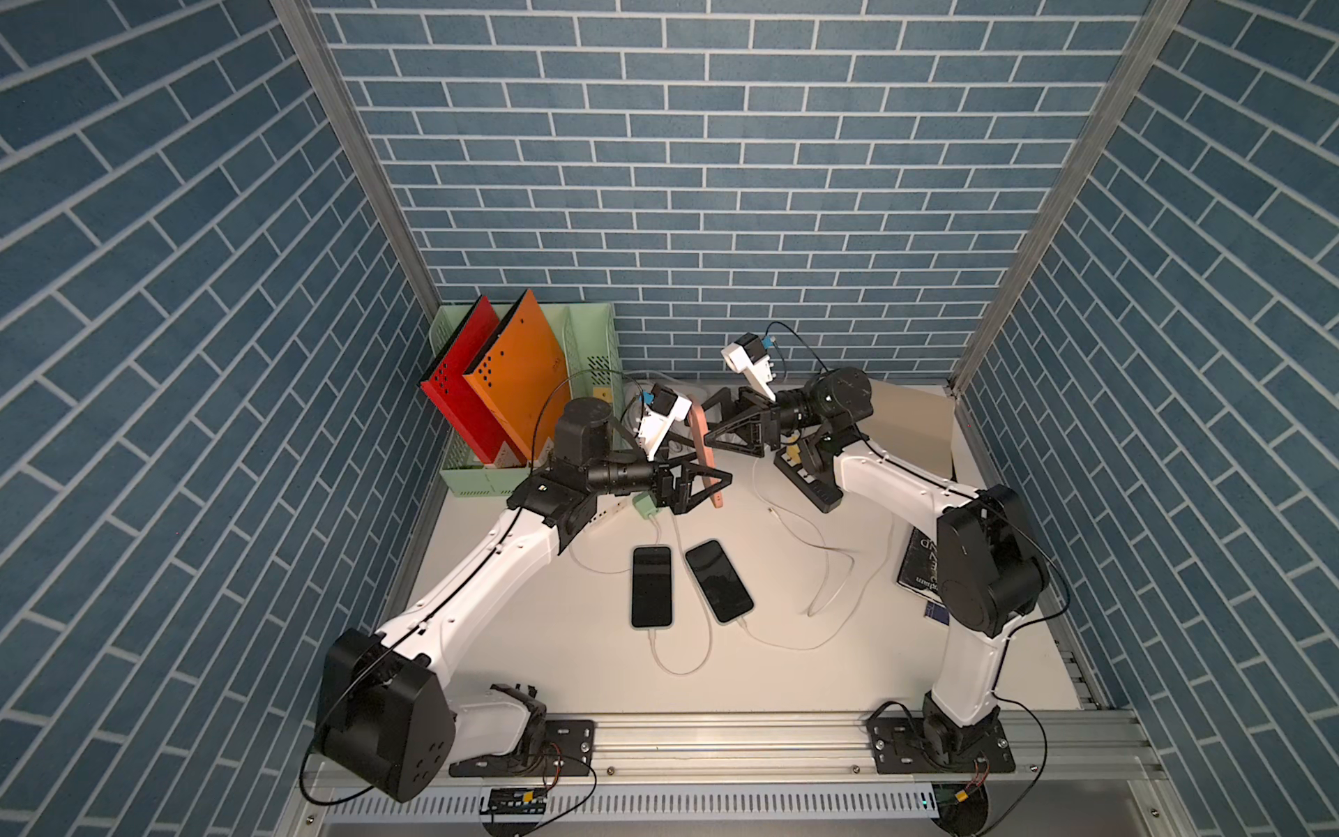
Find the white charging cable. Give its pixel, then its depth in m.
(822, 585), 0.921 m
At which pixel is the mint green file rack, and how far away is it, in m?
(448, 319), 1.003 m
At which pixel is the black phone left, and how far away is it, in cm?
(651, 566), 93.7 cm
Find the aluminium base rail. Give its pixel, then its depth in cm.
(488, 745), 58.4 cm
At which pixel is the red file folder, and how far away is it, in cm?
(447, 382), 83.6 cm
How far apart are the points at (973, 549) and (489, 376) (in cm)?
72.5
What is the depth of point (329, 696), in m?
0.414
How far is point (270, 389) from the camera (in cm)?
67.5
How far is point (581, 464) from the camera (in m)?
0.591
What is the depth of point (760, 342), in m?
0.660
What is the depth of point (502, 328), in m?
0.879
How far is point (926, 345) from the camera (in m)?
1.204
